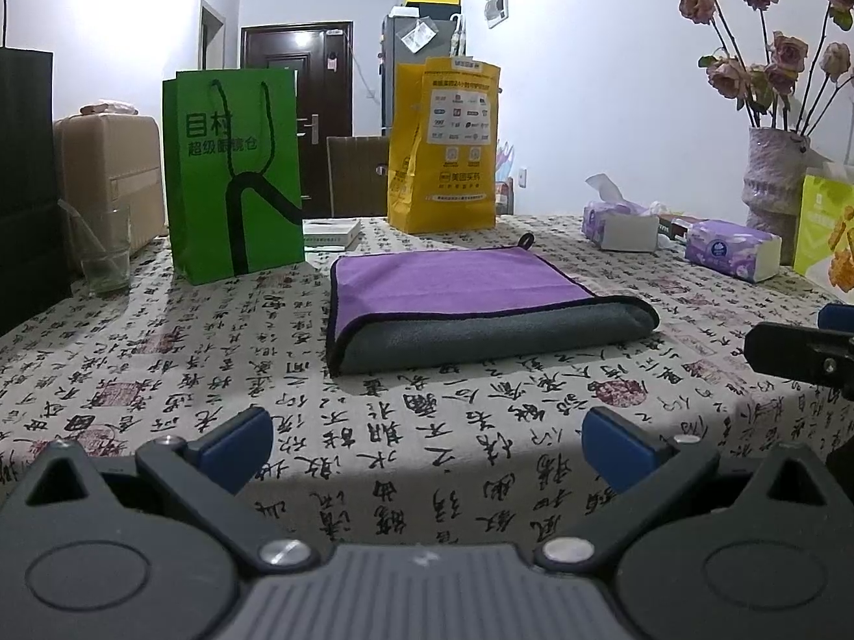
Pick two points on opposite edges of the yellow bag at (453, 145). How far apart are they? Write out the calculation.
Real span ≈ 19.5 cm
Edge pixels: (390, 144), (496, 147)
Span in the image = √((496 − 390)² + (147 − 144)²) = 106 px
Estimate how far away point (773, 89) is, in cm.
61.2
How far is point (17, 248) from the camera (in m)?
0.41
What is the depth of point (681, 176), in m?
1.14
